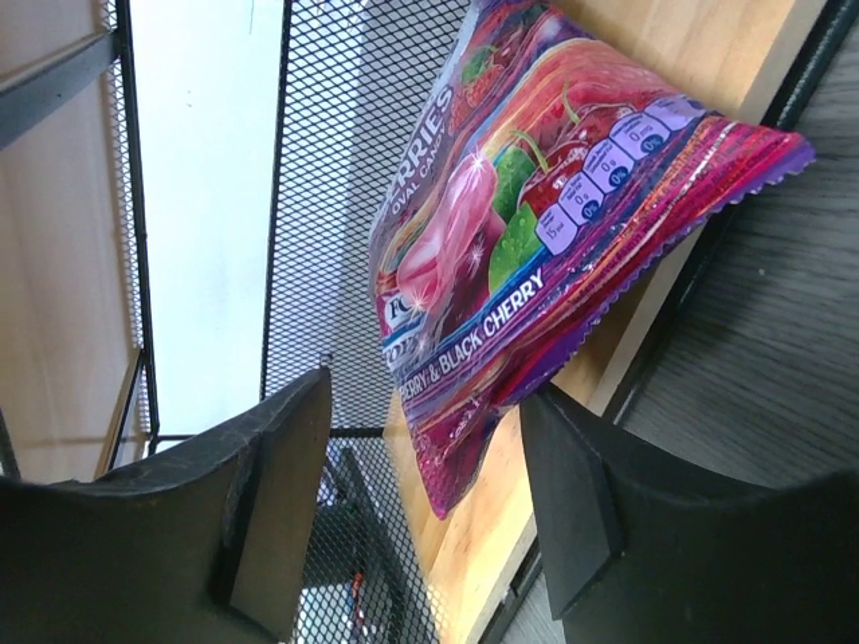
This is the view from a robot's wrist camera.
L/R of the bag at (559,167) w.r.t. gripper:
Right
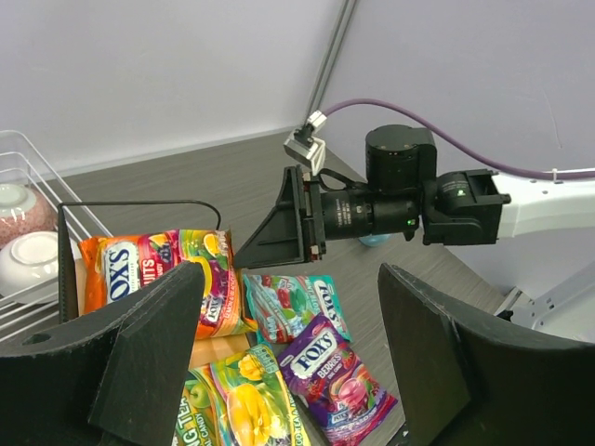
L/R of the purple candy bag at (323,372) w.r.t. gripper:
Right
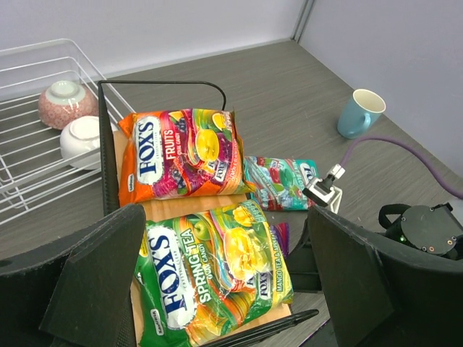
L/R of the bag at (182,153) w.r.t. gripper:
Left
